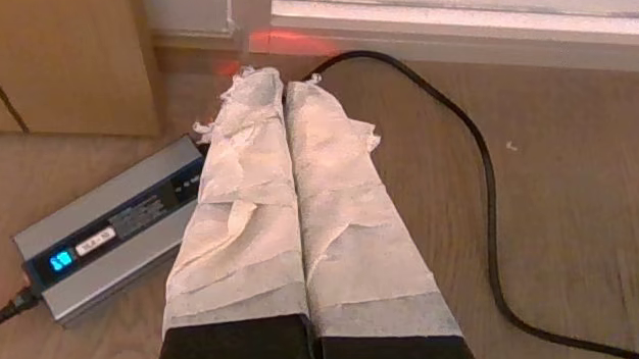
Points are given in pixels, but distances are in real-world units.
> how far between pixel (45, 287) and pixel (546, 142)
0.597m
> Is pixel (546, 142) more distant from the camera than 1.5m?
Nope
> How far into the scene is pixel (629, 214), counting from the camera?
0.823m
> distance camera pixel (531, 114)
0.855m
